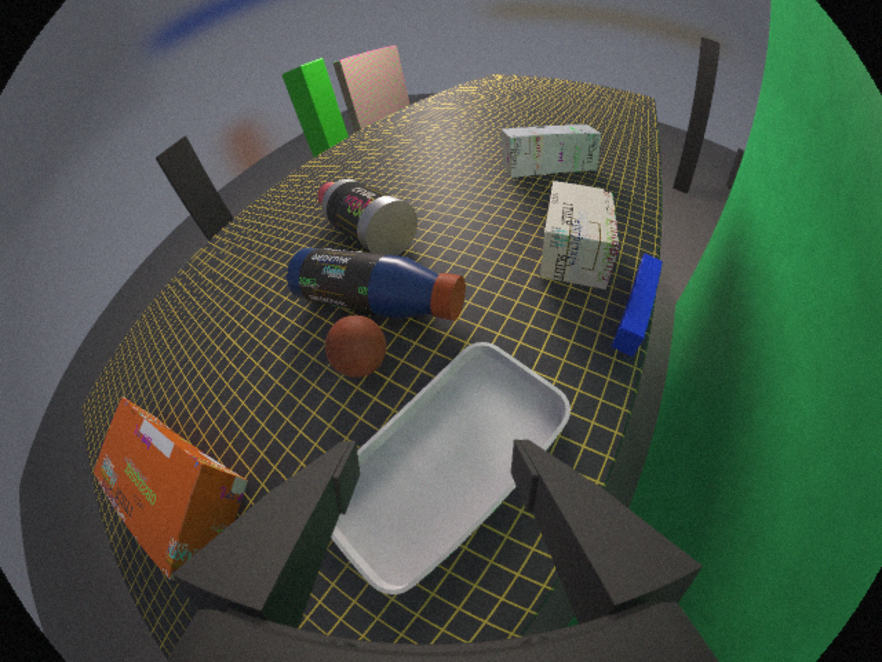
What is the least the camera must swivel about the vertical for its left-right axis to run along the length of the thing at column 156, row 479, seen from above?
14°
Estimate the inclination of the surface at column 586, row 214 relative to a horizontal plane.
0°
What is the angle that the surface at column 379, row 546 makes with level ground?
0°
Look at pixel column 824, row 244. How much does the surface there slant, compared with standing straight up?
0°
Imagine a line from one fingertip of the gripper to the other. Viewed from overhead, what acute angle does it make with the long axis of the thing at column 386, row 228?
49°
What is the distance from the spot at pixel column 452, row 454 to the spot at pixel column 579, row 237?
6 in
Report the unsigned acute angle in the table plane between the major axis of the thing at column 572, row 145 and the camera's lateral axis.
8°
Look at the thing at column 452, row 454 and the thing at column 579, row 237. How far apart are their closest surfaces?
3 in
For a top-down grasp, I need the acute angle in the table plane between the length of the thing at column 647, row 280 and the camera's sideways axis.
54°
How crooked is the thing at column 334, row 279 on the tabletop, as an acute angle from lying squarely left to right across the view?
21°
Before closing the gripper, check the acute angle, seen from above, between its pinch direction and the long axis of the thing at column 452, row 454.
44°
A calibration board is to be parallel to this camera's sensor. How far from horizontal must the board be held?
36°
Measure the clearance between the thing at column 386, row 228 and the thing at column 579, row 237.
4 in
